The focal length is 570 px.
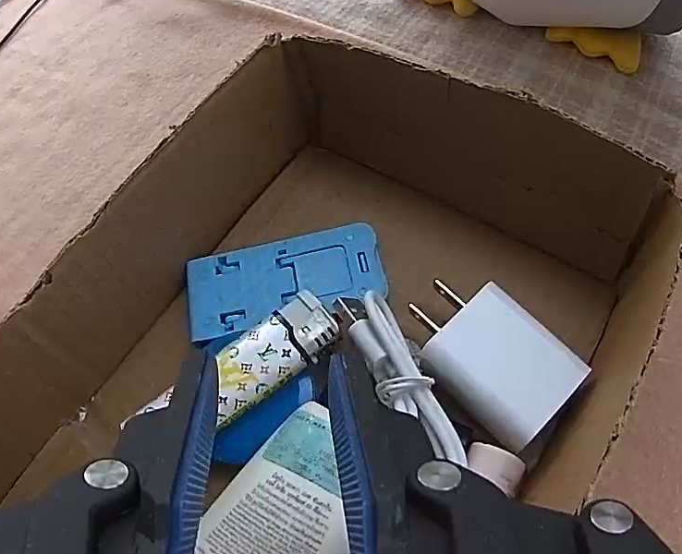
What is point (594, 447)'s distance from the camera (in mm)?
133

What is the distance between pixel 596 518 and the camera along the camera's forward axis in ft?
0.23

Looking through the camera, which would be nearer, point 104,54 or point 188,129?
point 188,129

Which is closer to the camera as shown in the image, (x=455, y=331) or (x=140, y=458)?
(x=140, y=458)

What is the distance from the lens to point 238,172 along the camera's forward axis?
0.23m

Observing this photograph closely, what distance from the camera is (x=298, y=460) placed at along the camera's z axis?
6.49 inches

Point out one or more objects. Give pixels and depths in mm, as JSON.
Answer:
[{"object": "patterned lighter", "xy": [241, 381], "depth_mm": 183}, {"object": "white lotion bottle", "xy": [260, 547], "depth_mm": 150}, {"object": "blue phone stand", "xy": [269, 270], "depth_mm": 219}, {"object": "white charger", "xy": [509, 363], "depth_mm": 172}, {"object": "open cardboard box", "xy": [454, 132], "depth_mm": 202}]

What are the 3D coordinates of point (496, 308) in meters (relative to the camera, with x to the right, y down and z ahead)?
(0.050, 0.011, 0.180)

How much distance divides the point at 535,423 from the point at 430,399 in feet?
0.11

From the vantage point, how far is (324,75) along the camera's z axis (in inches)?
8.56

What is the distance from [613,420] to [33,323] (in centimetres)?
17.9

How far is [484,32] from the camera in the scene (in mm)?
289

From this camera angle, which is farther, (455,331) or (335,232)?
(335,232)

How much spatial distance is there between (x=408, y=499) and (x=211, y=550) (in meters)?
0.10

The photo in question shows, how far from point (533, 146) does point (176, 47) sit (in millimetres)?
232

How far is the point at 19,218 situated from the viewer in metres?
0.27

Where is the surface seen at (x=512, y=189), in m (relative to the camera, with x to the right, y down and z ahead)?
(0.065, -0.031, 0.205)

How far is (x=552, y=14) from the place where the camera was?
0.27 meters
